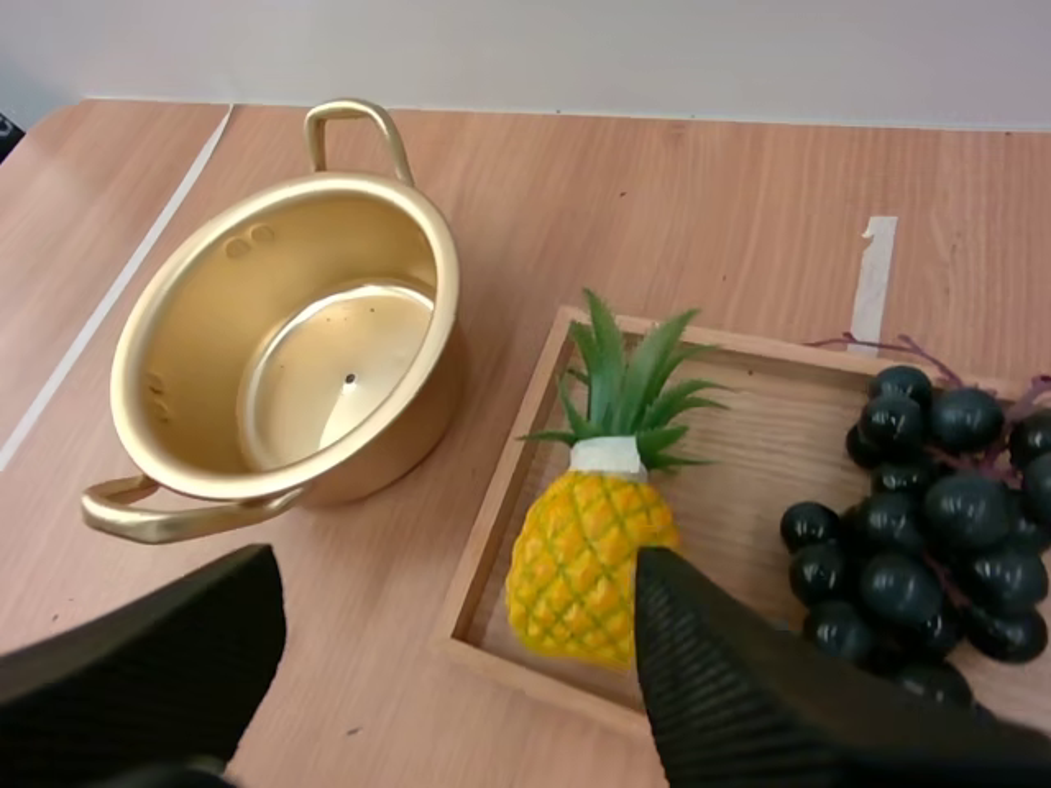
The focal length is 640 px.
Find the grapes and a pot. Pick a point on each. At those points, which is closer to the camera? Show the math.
Grapes: pixel (920, 526), depth: about 19.1 cm
Pot: pixel (189, 352), depth: about 31.3 cm
Depths: 19.1 < 31.3
Closer to the camera: grapes
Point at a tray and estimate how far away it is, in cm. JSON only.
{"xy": [756, 476], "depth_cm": 25.3}
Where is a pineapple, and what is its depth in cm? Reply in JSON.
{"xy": [583, 560], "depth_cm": 19.9}
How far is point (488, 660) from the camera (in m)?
0.23
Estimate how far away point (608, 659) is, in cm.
19.7
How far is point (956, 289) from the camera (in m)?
0.27
